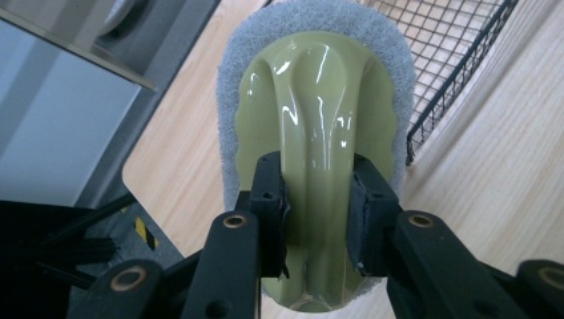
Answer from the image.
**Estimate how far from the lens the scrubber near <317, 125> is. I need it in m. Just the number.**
0.086

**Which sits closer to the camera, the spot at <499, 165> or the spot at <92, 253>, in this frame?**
spot at <499, 165>

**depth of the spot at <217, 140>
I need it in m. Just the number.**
0.380

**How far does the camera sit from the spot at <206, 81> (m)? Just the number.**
0.410

